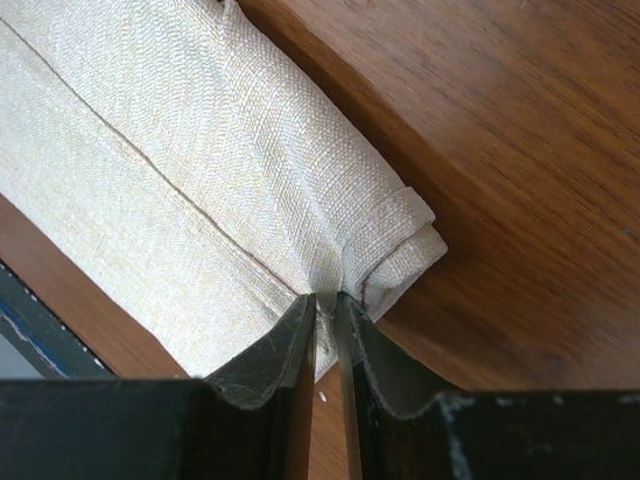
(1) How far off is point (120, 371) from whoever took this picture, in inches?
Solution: 12.2 inches.
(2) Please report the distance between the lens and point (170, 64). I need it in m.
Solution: 0.143 meters.
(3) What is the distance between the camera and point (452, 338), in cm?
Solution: 13.9 centimeters.
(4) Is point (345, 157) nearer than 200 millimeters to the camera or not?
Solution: Yep.
